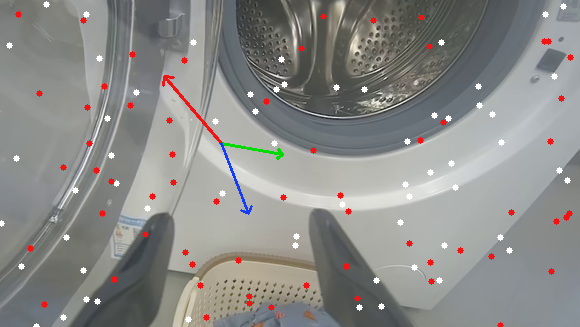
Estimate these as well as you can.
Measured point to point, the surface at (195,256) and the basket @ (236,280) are 8.0 centimetres apart.
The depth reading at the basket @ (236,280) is 49.0 centimetres.
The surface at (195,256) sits 52.5 centimetres from the camera.
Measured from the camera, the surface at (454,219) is 48.9 centimetres away.
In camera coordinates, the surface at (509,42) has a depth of 36.5 centimetres.
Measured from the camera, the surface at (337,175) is 46.1 centimetres away.
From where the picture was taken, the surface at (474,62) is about 39.0 centimetres away.
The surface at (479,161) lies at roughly 44.3 centimetres from the camera.
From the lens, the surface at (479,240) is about 51.8 centimetres away.
